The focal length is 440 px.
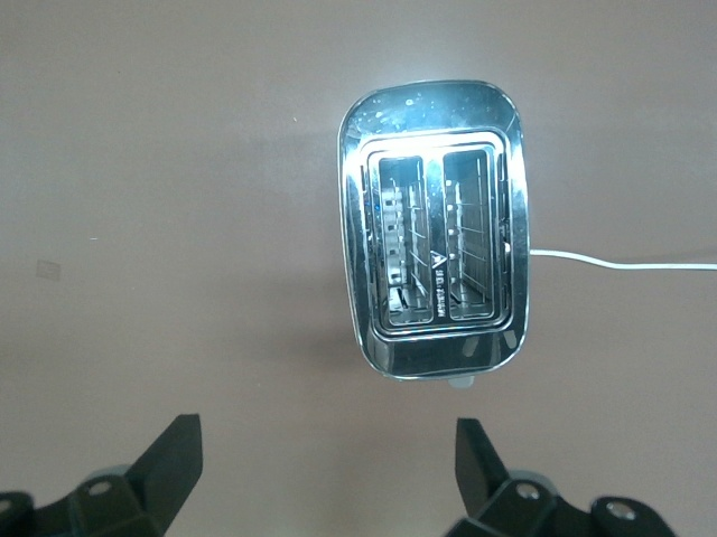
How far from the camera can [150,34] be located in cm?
50.5

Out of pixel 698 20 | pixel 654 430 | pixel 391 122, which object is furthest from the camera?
pixel 654 430

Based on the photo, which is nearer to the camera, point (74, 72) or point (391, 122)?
point (391, 122)

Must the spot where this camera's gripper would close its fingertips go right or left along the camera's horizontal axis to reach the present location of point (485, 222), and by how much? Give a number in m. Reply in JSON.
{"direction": "right", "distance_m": 0.118}

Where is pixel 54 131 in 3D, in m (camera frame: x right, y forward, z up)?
(-0.372, 0.521, 0.169)

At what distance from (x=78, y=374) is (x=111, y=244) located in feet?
0.599

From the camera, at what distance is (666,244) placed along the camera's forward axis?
546 mm

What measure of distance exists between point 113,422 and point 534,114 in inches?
26.56

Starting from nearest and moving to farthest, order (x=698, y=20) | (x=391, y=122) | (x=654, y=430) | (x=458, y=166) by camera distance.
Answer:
(x=391, y=122), (x=458, y=166), (x=698, y=20), (x=654, y=430)

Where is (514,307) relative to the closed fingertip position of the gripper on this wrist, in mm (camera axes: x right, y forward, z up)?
(142, 206, 28)

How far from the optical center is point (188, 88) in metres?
0.514

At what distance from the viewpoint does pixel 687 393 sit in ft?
1.898

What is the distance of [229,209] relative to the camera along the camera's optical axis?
53.6 cm

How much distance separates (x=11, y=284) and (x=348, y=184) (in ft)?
1.597

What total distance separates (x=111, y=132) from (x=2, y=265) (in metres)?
0.224

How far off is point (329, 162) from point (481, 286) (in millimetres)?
243

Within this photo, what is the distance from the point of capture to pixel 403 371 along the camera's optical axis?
0.377 meters

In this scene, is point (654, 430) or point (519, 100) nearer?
point (519, 100)

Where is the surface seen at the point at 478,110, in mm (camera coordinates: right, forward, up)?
(93, 343, 127)

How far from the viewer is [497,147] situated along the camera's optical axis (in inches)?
13.72

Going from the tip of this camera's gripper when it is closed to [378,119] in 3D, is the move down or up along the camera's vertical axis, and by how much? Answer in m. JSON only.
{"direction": "up", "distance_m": 0.181}

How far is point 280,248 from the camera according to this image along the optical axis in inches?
21.43

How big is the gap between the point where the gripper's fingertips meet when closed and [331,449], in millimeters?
465

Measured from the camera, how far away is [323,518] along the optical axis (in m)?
0.607

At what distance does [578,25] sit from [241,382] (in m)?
0.606

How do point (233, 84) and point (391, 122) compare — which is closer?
point (391, 122)

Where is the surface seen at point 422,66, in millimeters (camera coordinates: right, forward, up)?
(73, 512, 242)
